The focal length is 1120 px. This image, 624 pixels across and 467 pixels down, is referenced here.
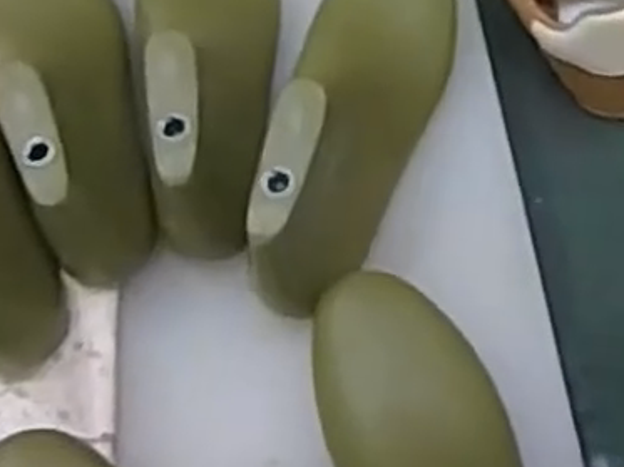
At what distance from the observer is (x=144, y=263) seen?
0.615 meters

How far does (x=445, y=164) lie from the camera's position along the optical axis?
0.614 metres

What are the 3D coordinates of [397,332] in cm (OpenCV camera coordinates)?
(4.1, 4.7, 53.8)

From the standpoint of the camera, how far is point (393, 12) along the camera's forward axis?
634mm

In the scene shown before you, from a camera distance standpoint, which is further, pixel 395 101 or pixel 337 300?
pixel 395 101

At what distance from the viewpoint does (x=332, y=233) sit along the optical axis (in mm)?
566

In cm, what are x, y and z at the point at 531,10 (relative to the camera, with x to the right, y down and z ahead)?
(13.2, -13.4, 66.0)

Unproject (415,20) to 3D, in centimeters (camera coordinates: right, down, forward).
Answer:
(5.9, -12.2, 63.6)

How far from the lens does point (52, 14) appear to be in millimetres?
681

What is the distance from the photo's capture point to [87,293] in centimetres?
61.7

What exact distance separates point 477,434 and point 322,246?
4.70 inches

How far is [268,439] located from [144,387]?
69mm

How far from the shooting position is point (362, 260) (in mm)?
585

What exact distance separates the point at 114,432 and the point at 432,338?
0.541 ft

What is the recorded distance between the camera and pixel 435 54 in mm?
633

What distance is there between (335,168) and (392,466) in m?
0.148

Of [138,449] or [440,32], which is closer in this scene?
[138,449]

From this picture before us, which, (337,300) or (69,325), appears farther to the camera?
(69,325)

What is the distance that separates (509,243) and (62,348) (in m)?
0.237

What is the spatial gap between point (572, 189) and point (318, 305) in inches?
7.70

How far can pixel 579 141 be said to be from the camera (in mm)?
679
